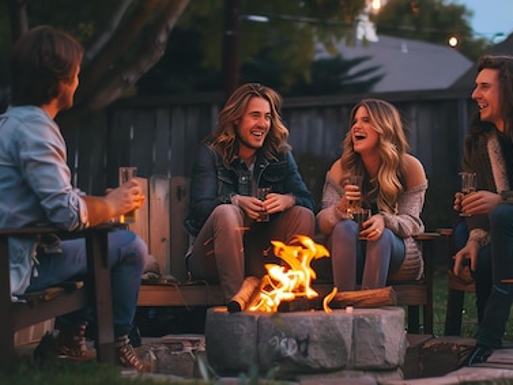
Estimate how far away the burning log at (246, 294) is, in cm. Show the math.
Opposite edges: (258, 277), (232, 312)
Physical span: about 19.8 cm
Span in pixels = sqrt((258 - 232)^2 + (312 - 277)^2) = 44 px
Focal length: about 1130 px
Depth = focal length * physical span / span in pixels = 1130 * 19.8 / 44 = 508.5 cm
